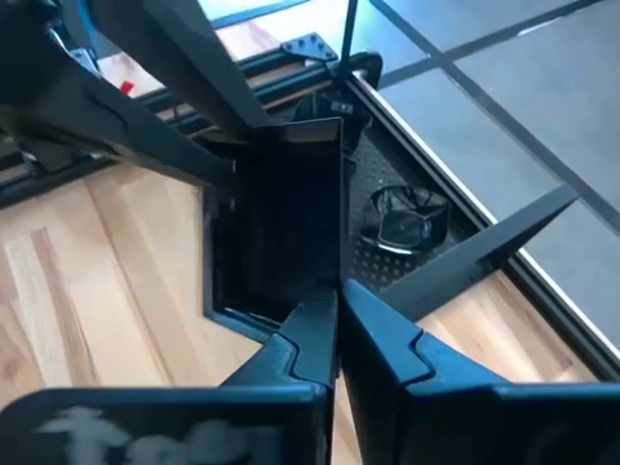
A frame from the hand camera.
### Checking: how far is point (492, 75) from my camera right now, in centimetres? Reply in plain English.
Approximately 192.5 centimeters.

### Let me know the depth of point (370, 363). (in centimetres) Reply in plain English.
Around 7.7 centimeters.

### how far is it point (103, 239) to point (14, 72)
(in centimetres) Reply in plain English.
About 39.5 centimeters apart.

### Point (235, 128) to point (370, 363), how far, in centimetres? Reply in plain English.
My estimate is 8.3 centimeters.

